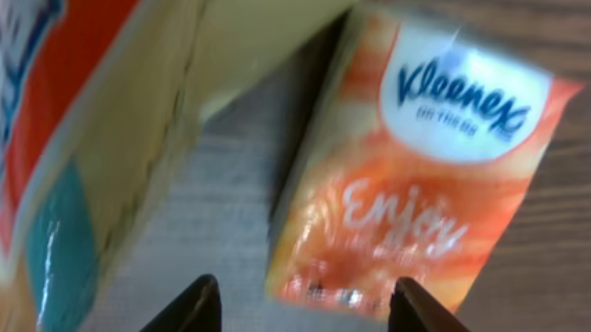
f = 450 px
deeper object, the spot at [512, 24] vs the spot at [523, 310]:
spot at [523, 310]
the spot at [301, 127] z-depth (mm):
123
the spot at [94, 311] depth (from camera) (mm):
147
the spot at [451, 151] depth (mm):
96
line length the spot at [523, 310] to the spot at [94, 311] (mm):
145
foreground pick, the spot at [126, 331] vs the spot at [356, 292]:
spot at [356, 292]
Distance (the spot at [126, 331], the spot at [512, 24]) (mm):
149
